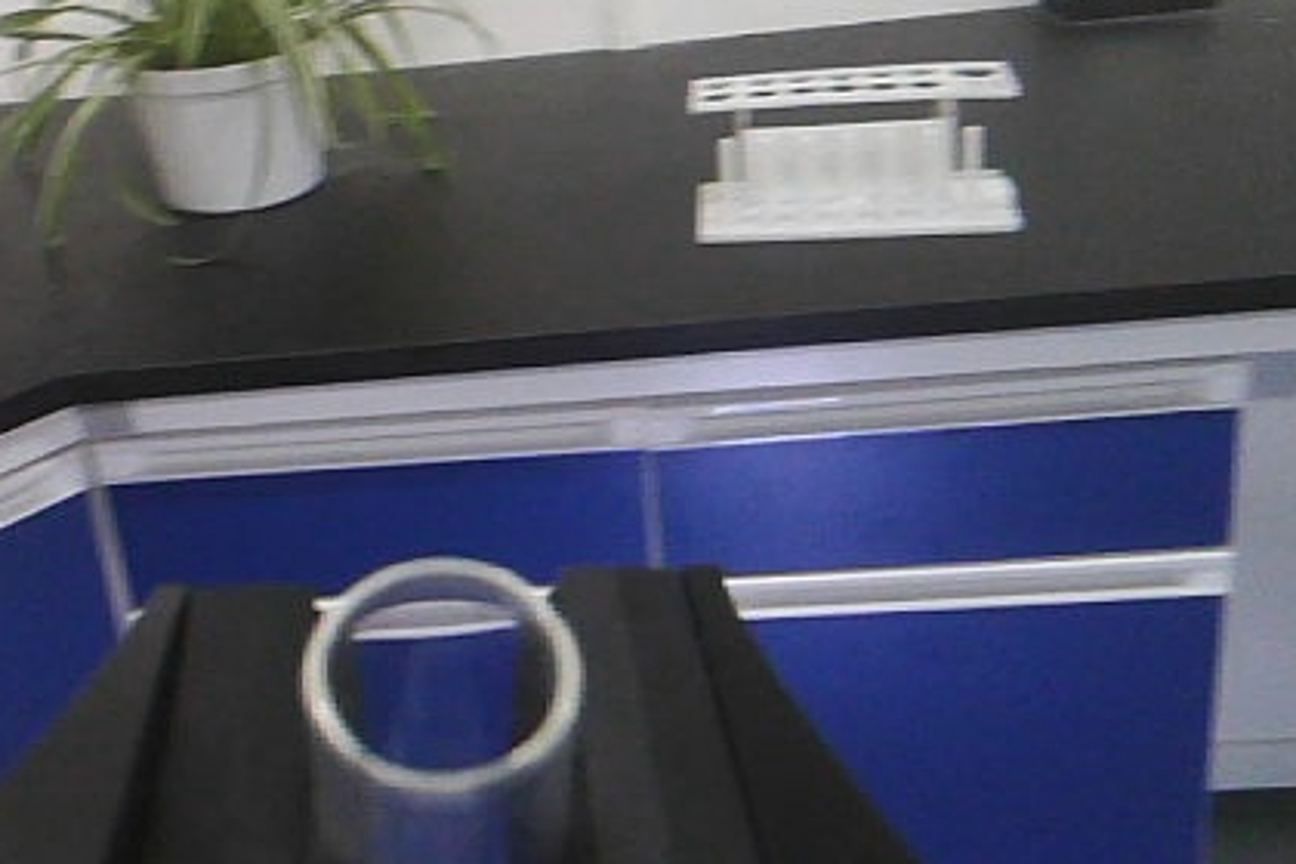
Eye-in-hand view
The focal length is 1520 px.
The white pot measures 0.5 ft across.
The z-distance from the camera to the white pot is 4.1 ft.
As the crow flies, the white holed rack at (x=810, y=180) to the white pot at (x=232, y=140) is 1.5 ft.
